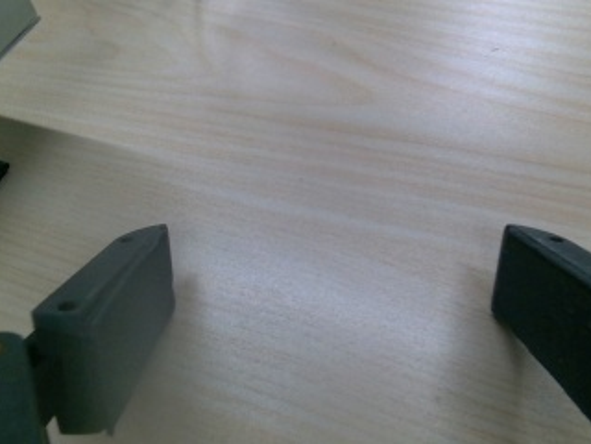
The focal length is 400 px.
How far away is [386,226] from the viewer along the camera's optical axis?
0.370ft

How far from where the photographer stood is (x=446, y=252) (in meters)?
0.109

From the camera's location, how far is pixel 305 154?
0.409 feet

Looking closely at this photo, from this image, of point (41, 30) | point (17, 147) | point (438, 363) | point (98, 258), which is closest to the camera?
point (98, 258)

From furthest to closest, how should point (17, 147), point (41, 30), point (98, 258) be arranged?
point (41, 30), point (17, 147), point (98, 258)

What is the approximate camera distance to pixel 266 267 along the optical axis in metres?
0.107

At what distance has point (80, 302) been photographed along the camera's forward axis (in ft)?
0.200

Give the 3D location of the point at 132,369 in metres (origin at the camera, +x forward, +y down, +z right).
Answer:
(0.071, 0.026, -0.029)

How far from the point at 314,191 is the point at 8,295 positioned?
8.7 cm

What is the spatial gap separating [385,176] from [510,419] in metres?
0.069

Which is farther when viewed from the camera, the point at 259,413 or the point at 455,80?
the point at 455,80

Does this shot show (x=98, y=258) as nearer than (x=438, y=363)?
Yes

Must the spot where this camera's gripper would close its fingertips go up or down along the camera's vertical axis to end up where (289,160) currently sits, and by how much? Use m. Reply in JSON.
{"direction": "up", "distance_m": 0.025}

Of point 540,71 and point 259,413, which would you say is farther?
point 540,71

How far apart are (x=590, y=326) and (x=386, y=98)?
9.3 cm

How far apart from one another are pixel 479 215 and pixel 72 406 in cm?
10.6

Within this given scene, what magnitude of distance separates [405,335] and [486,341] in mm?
20

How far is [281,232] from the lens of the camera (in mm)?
112

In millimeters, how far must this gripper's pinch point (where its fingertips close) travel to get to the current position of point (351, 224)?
9

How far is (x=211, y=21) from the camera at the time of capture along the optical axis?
15.5 cm

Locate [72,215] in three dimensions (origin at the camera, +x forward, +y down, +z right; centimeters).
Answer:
(11.5, -0.2, -6.4)

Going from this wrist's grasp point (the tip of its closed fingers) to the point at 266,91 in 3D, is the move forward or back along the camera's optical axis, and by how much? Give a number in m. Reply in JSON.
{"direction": "forward", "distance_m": 0.025}

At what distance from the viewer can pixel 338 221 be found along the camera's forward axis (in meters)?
0.114

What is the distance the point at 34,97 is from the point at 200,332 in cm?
10.3

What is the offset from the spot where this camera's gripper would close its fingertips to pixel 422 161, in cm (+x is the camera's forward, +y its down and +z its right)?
(1.1, -2.5, 3.0)

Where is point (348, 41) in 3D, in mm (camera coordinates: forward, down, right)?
(149, -67, 20)

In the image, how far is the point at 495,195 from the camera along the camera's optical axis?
11.7 cm
